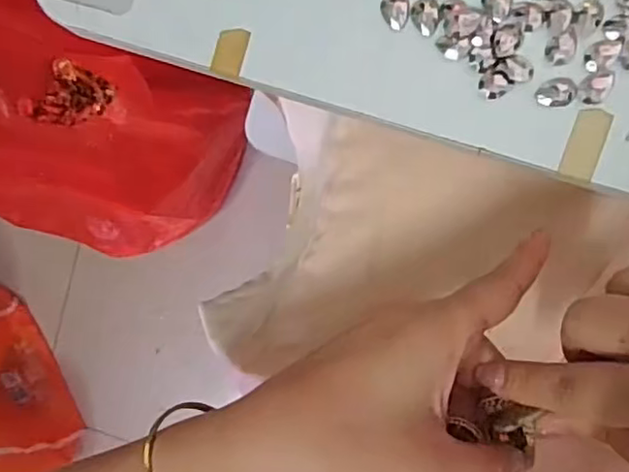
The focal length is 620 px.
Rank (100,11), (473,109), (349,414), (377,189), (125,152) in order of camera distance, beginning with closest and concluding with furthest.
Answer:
(349,414) → (473,109) → (100,11) → (377,189) → (125,152)

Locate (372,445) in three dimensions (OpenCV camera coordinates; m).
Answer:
(0.020, 0.073, 0.210)

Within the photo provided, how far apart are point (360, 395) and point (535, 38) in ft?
0.605

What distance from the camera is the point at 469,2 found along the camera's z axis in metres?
0.290

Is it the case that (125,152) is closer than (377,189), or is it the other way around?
(377,189)

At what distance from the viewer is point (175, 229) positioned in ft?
2.633

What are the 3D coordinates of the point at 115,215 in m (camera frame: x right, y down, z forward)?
(-0.237, -0.023, 0.755)

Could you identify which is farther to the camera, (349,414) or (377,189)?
(377,189)

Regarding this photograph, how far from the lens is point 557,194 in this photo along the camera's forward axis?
1.102 ft

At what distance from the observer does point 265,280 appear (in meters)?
0.513

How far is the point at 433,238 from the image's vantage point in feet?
1.198

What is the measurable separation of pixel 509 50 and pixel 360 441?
0.189 m

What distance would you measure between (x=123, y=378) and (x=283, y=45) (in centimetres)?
71.2

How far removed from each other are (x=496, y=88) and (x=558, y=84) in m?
0.028

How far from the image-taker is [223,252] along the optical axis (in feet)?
2.888

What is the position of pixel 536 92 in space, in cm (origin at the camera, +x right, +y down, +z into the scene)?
(10.2, -6.6, 28.5)

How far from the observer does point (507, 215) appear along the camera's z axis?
345 millimetres

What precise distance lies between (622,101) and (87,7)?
0.876 ft

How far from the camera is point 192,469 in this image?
231mm

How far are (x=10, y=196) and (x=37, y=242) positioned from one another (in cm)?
23.9

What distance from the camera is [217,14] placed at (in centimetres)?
31.7

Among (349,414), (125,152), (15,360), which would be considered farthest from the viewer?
(15,360)

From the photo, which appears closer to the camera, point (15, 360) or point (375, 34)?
point (375, 34)
